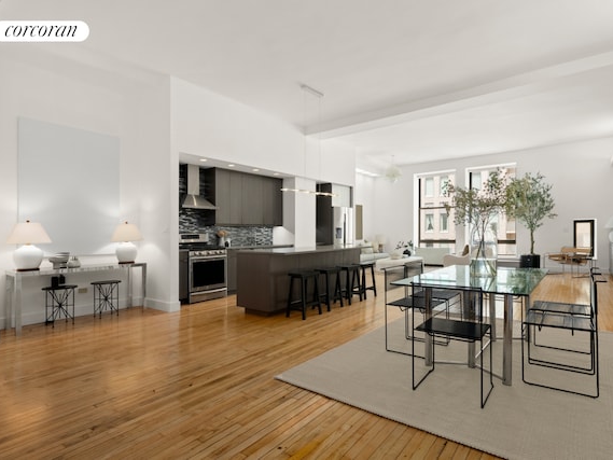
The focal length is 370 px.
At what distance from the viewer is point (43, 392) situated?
282 centimetres

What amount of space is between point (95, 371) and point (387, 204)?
1108 cm

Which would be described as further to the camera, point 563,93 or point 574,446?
point 563,93

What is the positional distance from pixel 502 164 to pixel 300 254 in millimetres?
8030

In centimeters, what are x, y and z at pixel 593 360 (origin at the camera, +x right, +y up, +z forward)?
(222, -101, 284)

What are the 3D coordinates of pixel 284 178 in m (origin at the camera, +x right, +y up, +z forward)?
(-0.46, 1.13, 8.19)

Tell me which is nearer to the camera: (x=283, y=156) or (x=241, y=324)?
(x=241, y=324)

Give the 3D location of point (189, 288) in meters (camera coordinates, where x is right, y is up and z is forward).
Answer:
(-1.89, -0.94, 6.11)

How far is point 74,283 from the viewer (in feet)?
17.7

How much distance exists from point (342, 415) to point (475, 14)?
4.04 m

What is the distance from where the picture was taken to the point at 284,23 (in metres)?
4.13

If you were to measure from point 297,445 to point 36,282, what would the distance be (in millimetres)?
4566

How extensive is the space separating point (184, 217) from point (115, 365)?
3.84 metres

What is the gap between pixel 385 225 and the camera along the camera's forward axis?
1309cm

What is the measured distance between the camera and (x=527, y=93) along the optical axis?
5473 millimetres

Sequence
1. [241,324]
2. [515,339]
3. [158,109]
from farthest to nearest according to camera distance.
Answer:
[158,109] → [241,324] → [515,339]

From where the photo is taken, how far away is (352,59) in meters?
4.96

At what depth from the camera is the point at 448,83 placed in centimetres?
564

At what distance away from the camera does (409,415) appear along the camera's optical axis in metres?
2.36

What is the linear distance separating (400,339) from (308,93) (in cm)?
416

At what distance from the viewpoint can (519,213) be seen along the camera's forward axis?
375 inches

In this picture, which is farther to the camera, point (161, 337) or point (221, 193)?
point (221, 193)

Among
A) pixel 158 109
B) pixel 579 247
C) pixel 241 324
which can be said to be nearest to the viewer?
pixel 241 324
